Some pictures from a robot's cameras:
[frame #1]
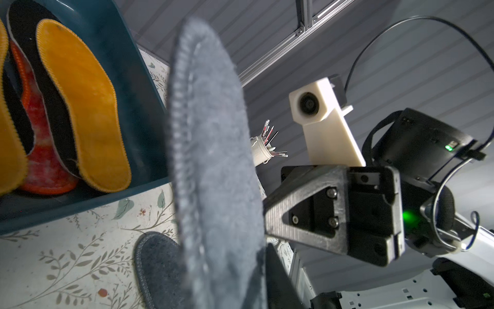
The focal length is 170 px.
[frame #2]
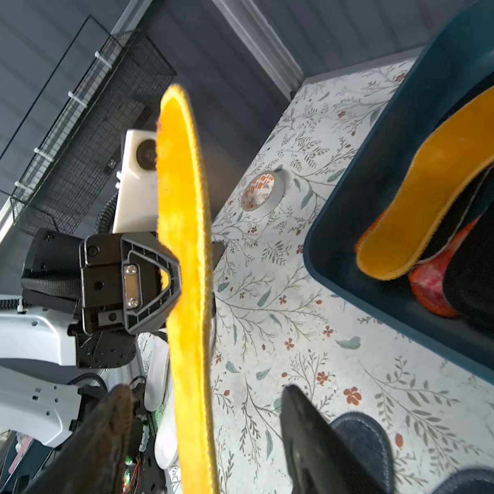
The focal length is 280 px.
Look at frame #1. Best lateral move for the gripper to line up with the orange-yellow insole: left.
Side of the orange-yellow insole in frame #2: right.
